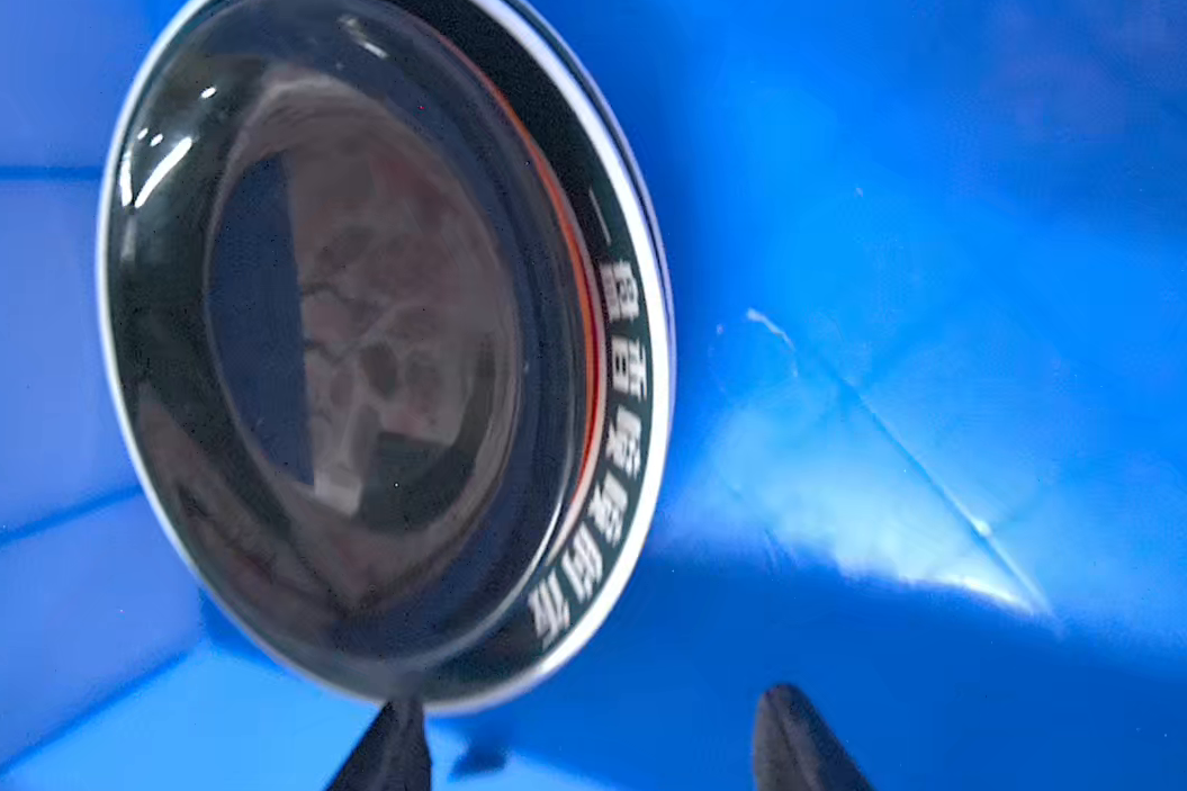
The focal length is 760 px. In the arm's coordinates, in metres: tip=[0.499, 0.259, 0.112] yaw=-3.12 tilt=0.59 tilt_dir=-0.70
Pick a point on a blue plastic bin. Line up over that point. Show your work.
Blue plastic bin: at (1126, 10)
Where the gripper would land: (758, 502)
Gap right in the picture ≈ 0.065 m
Gap up in the picture ≈ 0.094 m
Picture right, in the arm's axes = (cos(yaw), sin(yaw)) = (cos(-3.12), sin(-3.12)) = (-1.000, -0.022)
Picture up, in the arm's axes = (-sin(yaw), cos(yaw)) = (0.022, -1.000)
Move = gap right × picture right + gap up × picture up = 0.065 × (-1.000, -0.022) + 0.094 × (0.022, -1.000) = (-0.063, -0.095) m
Target = tip + move = (0.499, 0.259) + (-0.063, -0.095) = (0.436, 0.164) m
Distance to move = √((-0.063)² + (-0.095)²) = 0.114 m
Lined up before the move (within 0.02 m)? 0.114 ≥ 0.02, so no
